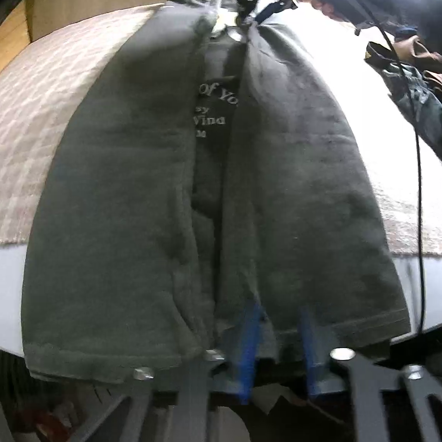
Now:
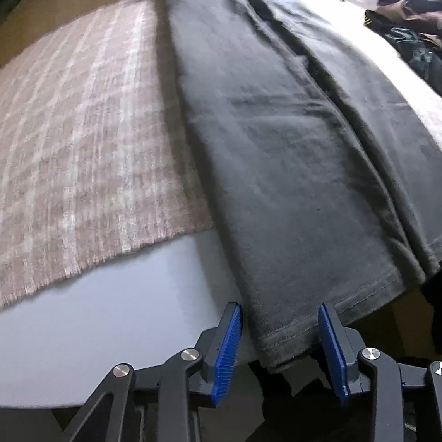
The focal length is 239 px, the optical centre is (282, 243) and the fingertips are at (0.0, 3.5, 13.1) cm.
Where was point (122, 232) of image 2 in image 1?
[2, 227]
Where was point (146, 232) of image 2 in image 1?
[11, 232]
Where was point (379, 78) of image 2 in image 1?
[327, 106]
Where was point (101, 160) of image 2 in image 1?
[17, 166]
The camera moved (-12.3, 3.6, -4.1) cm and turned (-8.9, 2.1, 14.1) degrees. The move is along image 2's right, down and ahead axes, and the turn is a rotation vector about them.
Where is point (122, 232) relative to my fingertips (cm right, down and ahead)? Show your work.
Same point in image 1: (2, 227)
Lens distortion: too large to triangulate
Estimated depth ≈ 11.6 cm
Right of the camera ≈ -9.3 cm
Down from the camera ≈ -0.7 cm
From the fingertips = (right, down, depth) − fingertips = (-9.3, -0.7, 11.6) − (0.0, 3.5, 13.1) = (-9.3, -4.2, -1.5) cm
Between the fingers? no
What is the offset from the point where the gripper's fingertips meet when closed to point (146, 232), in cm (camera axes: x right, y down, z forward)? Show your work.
Same point in image 1: (11, 232)
Lens distortion: too large to triangulate
Estimated depth ≈ 12.0 cm
Right of the camera ≈ -7.7 cm
Down from the camera ≈ -0.6 cm
From the fingertips = (right, down, depth) − fingertips = (-7.7, -0.6, 12.0) − (0.0, 3.5, 13.1) = (-7.7, -4.1, -1.1) cm
Between the fingers? no
